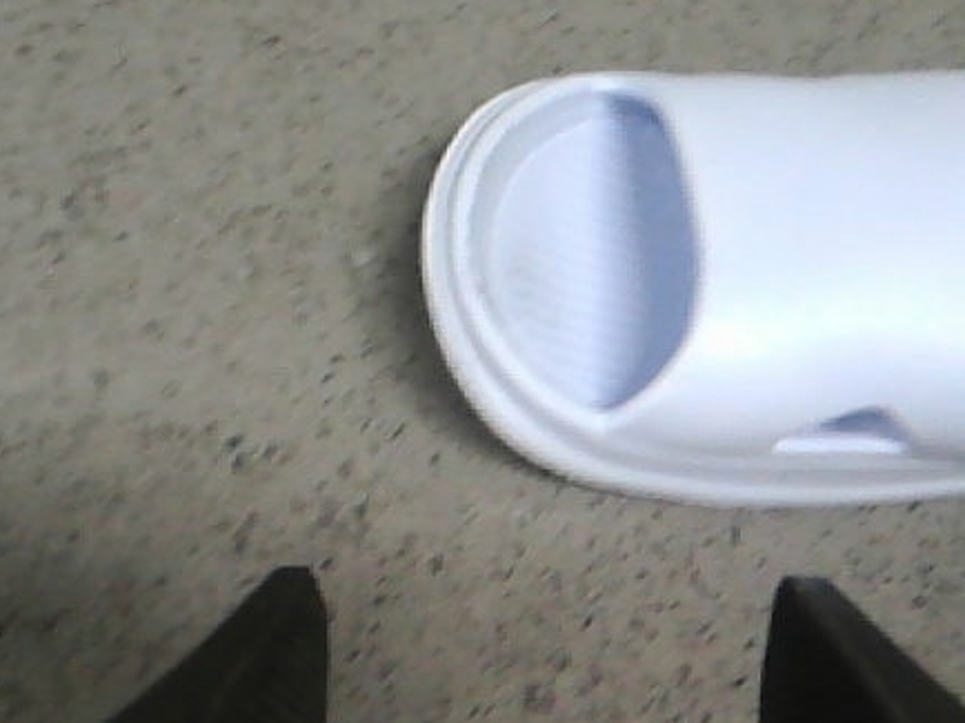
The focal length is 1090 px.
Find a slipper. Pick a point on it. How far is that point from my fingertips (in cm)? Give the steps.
Where the fingertips would meet: pixel (553, 650), depth ≈ 11.6 cm
Slipper: pixel (712, 288), depth ≈ 20.8 cm
Ahead = object depth - fingertip depth = 20.8 - 11.6 = 9.2 cm
Right of the fingertips ≈ 3.0 cm
Down from the fingertips ≈ -4.3 cm
Distance = sqrt(ahead^2 + right^2 + down^2) = sqrt(9.2^2 + 3.0^2 + (-4.3)^2) = 10.6 cm
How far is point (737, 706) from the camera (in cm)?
22.5
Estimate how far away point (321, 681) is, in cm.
10.7
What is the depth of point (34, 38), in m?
0.221
